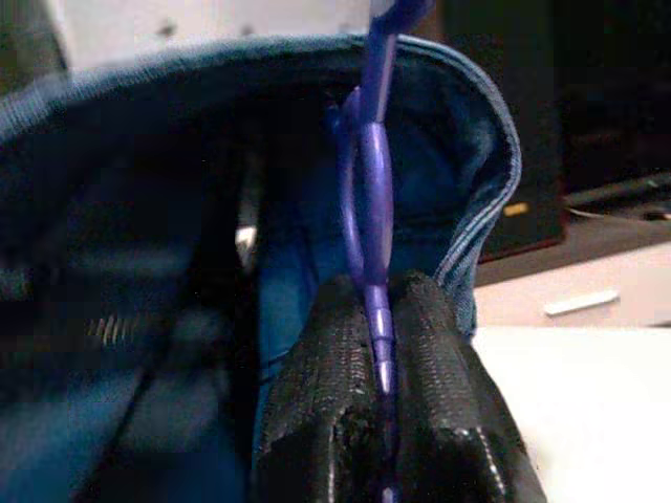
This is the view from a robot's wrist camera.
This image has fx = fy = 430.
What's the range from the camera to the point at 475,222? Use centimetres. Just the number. 10.9
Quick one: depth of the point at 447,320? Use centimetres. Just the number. 7.3
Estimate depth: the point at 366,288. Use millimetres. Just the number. 82
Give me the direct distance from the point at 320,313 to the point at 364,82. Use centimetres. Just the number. 4.3
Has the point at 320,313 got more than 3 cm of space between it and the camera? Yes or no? yes
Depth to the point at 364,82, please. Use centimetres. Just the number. 7.6
